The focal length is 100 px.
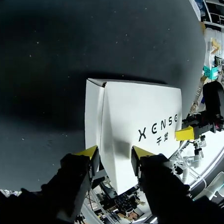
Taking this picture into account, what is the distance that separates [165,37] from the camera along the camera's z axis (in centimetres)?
14.9

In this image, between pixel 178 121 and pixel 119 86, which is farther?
pixel 178 121

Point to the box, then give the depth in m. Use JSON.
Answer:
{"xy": [139, 112], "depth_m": 0.125}

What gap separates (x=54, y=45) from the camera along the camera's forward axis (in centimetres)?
8.0

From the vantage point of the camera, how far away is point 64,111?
0.122 m

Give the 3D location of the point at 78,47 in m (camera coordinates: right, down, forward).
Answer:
(-0.038, -0.071, 0.095)

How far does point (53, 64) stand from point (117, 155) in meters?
0.126

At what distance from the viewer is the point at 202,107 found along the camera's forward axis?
284.1cm

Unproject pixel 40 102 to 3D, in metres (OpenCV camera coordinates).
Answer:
(-0.082, -0.010, 0.100)

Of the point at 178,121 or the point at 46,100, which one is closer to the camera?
the point at 46,100

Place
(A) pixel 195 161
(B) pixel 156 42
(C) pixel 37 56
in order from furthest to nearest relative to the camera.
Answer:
(A) pixel 195 161 → (B) pixel 156 42 → (C) pixel 37 56

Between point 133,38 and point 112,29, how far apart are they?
0.037m

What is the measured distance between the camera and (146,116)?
13.3 cm

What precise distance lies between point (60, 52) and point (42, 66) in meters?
0.024

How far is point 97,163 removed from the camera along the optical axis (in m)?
0.106

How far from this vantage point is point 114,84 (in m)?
0.101

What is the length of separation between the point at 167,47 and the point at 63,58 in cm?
19.9

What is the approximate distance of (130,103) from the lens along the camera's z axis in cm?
11.5
